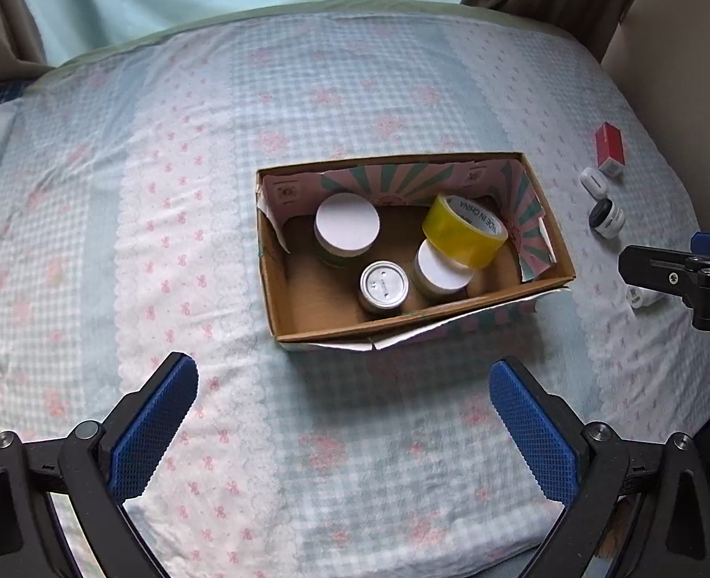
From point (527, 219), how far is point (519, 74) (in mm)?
403

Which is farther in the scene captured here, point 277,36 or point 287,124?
point 277,36

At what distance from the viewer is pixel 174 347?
0.363 m

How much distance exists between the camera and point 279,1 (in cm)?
71.1

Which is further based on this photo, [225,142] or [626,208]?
[626,208]

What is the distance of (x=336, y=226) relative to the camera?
0.364 meters

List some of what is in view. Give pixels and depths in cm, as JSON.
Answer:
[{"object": "cardboard box", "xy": [277, 302], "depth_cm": 31.6}, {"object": "yellow tape roll", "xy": [464, 231], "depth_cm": 34.8}]

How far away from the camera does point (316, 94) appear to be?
1.590ft

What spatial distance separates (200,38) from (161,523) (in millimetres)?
806

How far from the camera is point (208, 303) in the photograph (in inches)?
15.05

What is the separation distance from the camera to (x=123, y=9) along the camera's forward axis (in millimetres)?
561

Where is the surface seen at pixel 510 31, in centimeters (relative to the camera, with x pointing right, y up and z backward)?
(37.6, 59.4, -59.5)

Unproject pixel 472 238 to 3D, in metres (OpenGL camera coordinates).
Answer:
(0.123, 0.051, -0.349)

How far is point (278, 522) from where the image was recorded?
315mm

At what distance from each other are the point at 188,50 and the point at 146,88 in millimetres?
117

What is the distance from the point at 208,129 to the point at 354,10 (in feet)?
1.405

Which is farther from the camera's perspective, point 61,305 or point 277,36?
point 277,36

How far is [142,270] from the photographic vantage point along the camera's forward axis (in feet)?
1.260
